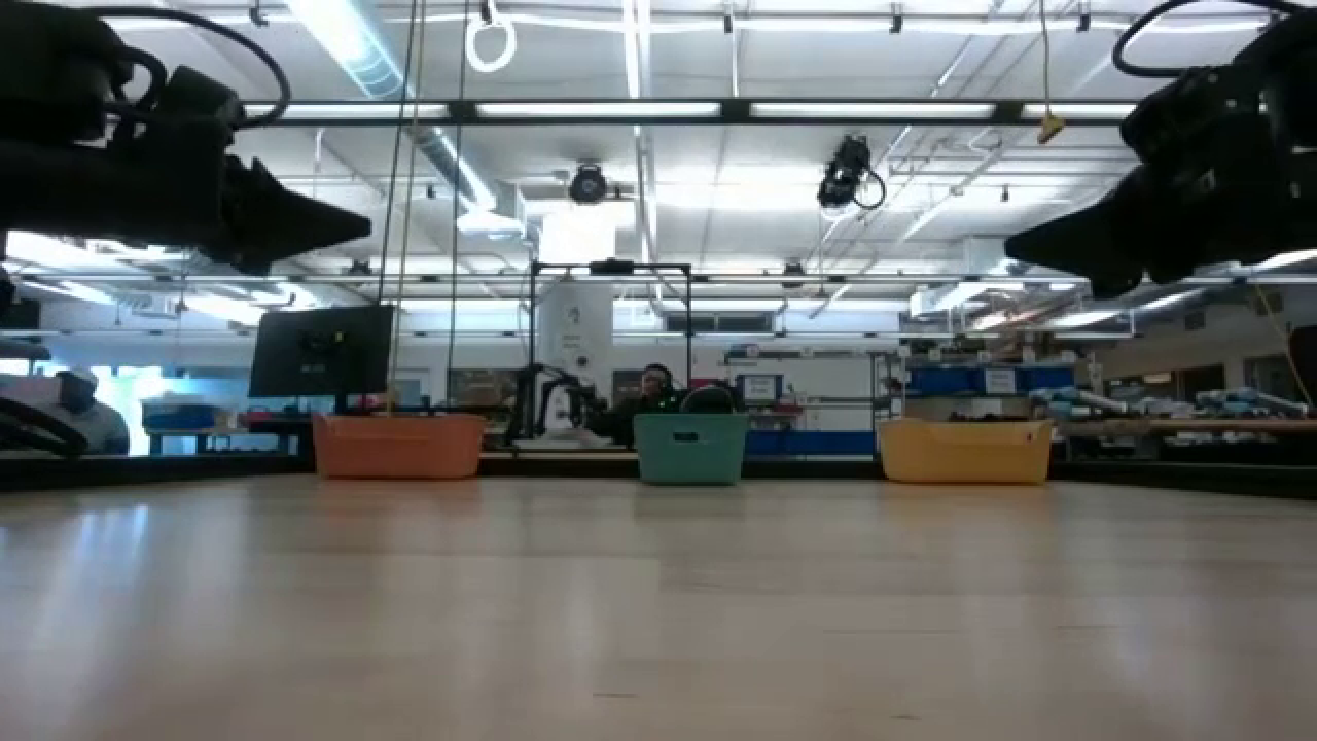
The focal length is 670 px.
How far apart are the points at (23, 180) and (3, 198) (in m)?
0.016
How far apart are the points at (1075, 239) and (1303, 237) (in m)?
0.110
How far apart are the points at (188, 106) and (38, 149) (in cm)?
8.2
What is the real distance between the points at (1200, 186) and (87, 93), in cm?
64.0
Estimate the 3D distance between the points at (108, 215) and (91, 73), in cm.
9.2
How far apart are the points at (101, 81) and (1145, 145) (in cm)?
65.9
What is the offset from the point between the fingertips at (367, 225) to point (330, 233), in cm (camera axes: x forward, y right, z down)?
-1.9, -1.7, 1.0
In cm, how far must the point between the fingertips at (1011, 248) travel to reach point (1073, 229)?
3.5
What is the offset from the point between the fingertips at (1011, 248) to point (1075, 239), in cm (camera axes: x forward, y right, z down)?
-2.2, 2.7, -0.1
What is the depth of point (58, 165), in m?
0.390
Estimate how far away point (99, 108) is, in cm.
41.8
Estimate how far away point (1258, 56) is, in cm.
40.8
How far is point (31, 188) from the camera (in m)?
0.386
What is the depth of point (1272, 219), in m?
0.316
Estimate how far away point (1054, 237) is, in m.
0.412
